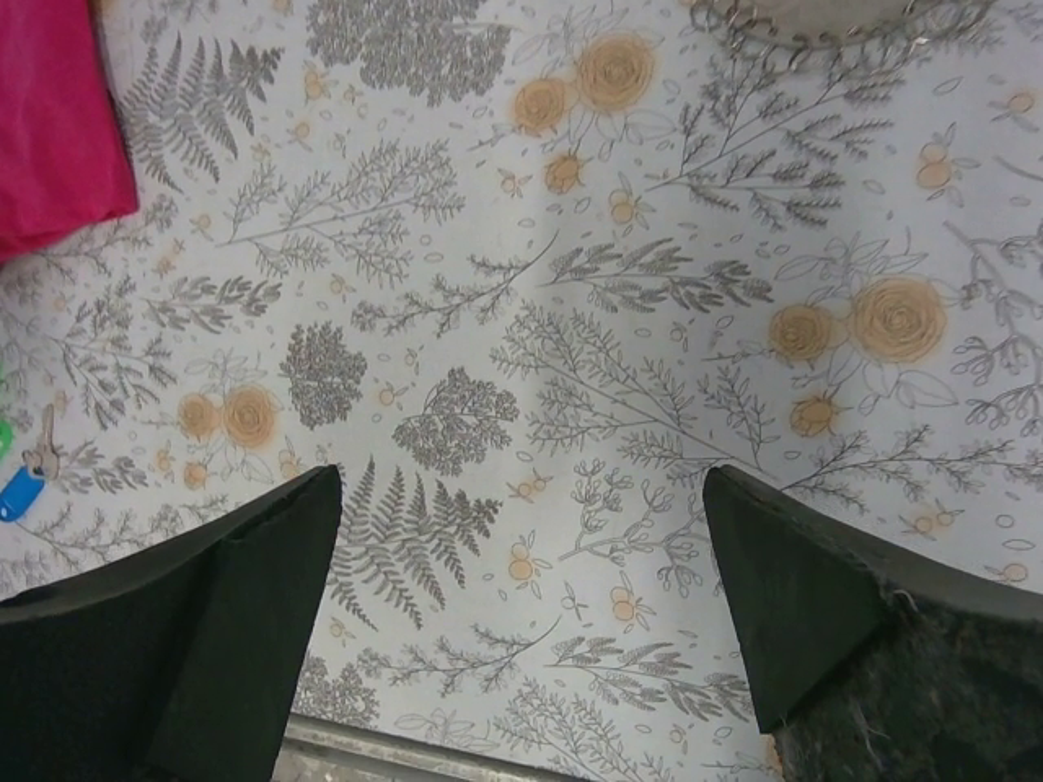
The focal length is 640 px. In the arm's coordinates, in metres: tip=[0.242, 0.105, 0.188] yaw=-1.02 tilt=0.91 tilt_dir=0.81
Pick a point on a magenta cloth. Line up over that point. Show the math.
Magenta cloth: at (67, 178)
Where the gripper would land: (641, 432)
Offset right in the picture ~ -0.366 m
Offset up in the picture ~ 0.160 m
Picture right, in the arm's axes = (cos(yaw), sin(yaw)) = (cos(-1.02), sin(-1.02)) = (0.523, -0.852)
Picture up, in the arm's axes = (-sin(yaw), cos(yaw)) = (0.852, 0.523)
Move = offset right * picture right + offset up * picture up = -0.366 * (0.523, -0.852) + 0.160 * (0.852, 0.523) = (-0.055, 0.396) m
New position = tip + move = (0.242, 0.105) + (-0.055, 0.396) = (0.187, 0.501) m
Length of the move = sqrt((-0.055)**2 + 0.396**2) = 0.400 m
Already lined up (within 0.02 m)? 0.400 >= 0.02, so no
